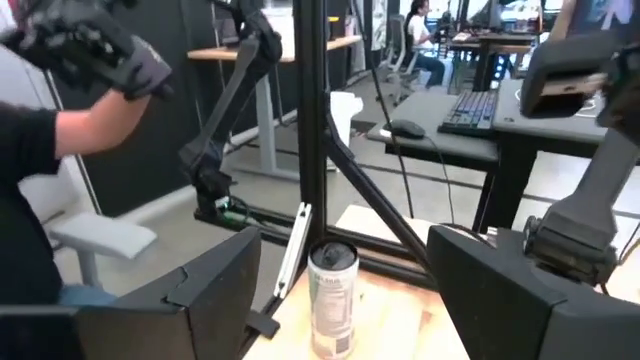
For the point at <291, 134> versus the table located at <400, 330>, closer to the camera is the table located at <400, 330>.
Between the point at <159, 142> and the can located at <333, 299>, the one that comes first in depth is the can located at <333, 299>.
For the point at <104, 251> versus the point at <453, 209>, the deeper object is the point at <453, 209>.
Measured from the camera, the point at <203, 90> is 7.6 ft away.
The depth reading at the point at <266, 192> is 7.6 ft.
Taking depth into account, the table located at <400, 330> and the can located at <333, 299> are 0.5 ft apart.
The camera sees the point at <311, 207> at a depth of 1.7 ft.
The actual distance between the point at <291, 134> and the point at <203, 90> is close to 3.8 ft.
